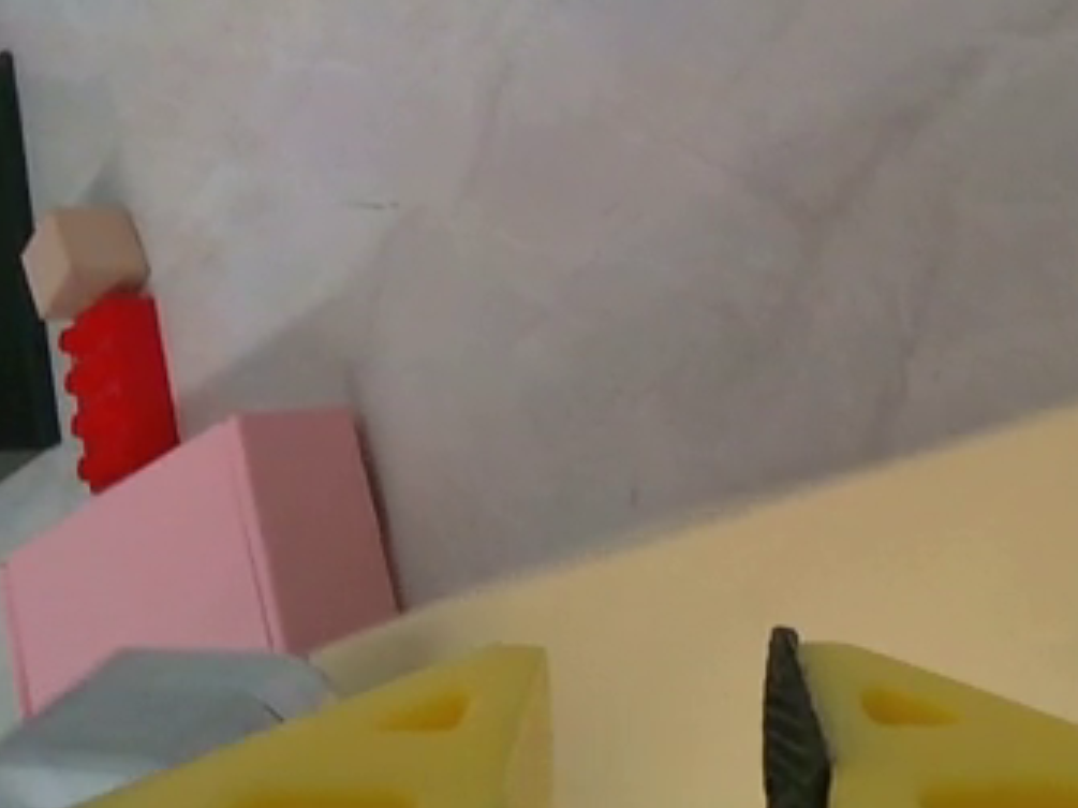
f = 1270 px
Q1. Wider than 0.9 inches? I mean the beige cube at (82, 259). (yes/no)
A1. Yes.

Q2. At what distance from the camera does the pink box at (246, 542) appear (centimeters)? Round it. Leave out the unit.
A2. 34

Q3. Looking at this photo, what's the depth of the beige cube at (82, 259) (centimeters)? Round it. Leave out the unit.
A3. 45

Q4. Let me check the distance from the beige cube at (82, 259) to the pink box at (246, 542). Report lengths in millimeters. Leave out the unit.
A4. 163

